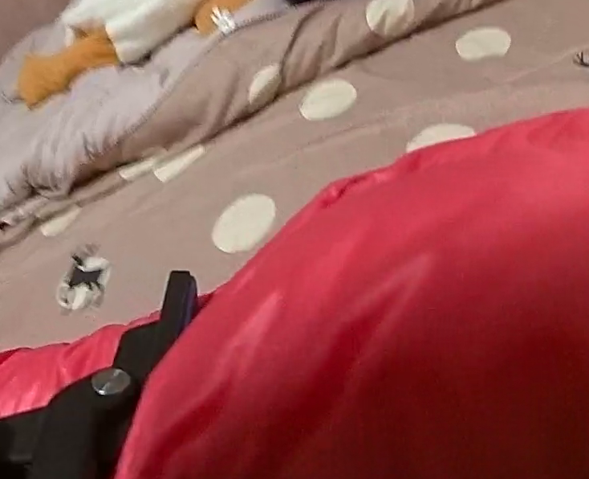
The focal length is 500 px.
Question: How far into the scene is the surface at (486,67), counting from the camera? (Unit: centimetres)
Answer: 45.0 centimetres

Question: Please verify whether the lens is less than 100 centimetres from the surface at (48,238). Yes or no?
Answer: yes

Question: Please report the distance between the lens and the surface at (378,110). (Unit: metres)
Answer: 0.482 metres

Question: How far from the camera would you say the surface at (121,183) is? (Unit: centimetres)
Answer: 57.9 centimetres

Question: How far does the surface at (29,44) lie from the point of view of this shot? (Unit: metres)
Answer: 1.100 metres

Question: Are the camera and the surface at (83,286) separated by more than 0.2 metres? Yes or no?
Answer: yes

